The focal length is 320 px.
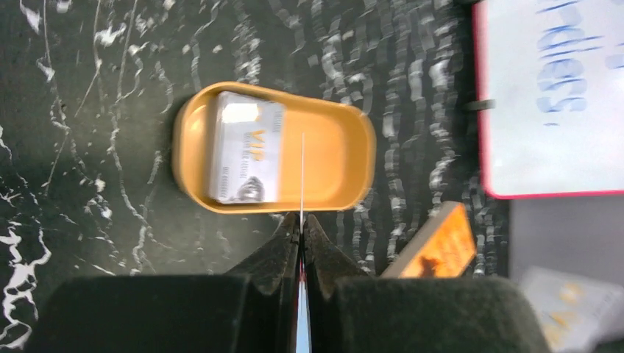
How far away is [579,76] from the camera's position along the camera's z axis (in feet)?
1.420

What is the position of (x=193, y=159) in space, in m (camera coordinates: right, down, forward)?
(-0.092, -0.016, 0.257)

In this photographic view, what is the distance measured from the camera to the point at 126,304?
0.104 ft

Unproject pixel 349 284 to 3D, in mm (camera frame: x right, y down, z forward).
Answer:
(4, 11, 33)

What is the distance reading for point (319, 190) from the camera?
34.2 centimetres

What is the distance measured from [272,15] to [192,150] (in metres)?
0.152

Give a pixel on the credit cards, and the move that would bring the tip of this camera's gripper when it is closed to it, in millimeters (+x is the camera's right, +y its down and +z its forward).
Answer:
[302,173], offset (-1, -24, 175)

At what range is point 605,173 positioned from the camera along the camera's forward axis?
17.35 inches

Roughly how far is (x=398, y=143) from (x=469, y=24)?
238mm

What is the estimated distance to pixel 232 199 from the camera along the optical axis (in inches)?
10.29

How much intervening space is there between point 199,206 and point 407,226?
0.941ft

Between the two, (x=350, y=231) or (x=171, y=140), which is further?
(x=350, y=231)

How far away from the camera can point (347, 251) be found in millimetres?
381

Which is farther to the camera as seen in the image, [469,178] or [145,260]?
[469,178]

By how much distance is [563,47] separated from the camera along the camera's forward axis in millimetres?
433

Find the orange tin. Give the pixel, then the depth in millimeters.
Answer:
[335,158], 350 millimeters

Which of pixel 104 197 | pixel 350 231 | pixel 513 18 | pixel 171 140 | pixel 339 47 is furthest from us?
pixel 513 18

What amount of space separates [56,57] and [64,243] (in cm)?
13.0

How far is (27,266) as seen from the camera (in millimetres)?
216
